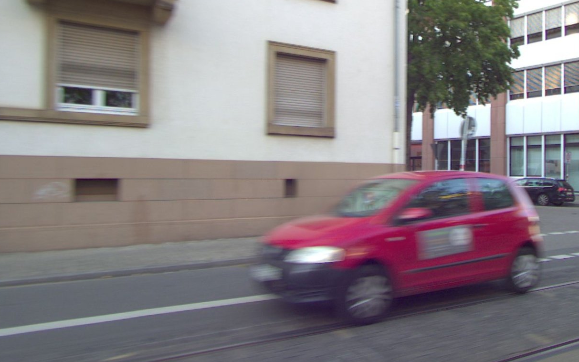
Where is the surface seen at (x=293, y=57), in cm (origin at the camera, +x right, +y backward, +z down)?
(12, -1126, -285)

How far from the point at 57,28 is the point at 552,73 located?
27.0m

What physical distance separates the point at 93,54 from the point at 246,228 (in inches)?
178

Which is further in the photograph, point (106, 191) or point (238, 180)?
point (238, 180)

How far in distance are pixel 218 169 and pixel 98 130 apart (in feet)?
7.89

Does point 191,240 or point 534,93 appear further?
point 534,93

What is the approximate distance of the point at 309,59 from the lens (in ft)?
37.4

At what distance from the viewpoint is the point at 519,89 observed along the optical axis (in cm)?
3113

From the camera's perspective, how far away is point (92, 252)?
8851 millimetres

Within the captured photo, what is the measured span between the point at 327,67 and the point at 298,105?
118 cm

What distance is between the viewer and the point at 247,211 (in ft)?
35.1

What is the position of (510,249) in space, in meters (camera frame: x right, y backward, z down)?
(2.74, -5.55, 0.82)

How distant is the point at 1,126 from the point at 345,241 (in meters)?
6.91

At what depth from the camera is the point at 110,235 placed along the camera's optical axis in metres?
9.61

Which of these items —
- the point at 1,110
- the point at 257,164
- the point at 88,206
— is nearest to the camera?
the point at 1,110

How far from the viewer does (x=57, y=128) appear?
9.17 metres

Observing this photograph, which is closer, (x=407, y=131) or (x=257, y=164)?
(x=257, y=164)

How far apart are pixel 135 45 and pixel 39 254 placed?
4149 mm

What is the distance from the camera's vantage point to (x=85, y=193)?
31.8 feet

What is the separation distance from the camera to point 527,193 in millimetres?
5842

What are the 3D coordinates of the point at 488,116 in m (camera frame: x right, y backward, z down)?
(13.35, -30.17, -4.14)

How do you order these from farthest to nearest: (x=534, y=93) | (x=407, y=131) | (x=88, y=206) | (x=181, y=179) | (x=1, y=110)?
(x=534, y=93), (x=407, y=131), (x=181, y=179), (x=88, y=206), (x=1, y=110)

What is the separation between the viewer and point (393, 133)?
39.8 feet
